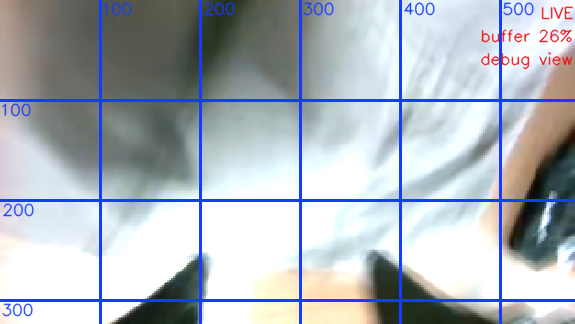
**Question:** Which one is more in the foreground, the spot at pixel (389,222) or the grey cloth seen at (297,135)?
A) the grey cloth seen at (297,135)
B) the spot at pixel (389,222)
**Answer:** A

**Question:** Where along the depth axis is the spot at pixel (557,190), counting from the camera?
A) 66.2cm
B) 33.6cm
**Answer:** B

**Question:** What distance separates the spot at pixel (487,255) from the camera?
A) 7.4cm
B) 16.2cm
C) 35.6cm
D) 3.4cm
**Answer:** C

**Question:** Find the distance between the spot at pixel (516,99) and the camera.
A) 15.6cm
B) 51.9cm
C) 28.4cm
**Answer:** C

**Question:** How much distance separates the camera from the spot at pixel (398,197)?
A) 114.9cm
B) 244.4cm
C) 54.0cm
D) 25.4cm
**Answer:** D

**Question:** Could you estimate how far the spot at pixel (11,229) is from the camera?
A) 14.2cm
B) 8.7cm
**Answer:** A

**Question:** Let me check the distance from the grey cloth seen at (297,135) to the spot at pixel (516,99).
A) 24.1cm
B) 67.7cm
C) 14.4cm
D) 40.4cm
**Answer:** A

